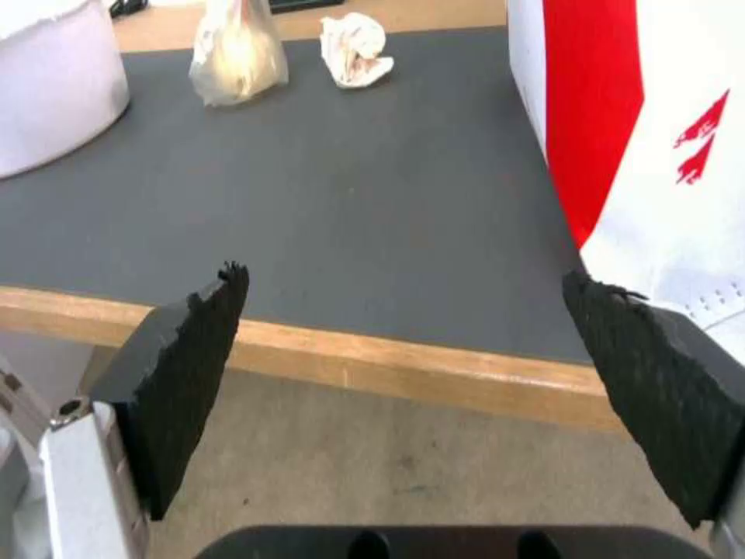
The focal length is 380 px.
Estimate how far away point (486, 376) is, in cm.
19.3
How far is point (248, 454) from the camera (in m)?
1.020
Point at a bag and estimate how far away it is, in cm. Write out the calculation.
Pixel: (239, 60)
Edge pixels: (193, 52), (283, 52)
Apparent size = 283 - 193 = 90 px
Real size: about 9.4 cm
Depth = focal length * real size / apparent size = 380 * 9.4 / 90 = 39.7 cm
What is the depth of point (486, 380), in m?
0.194
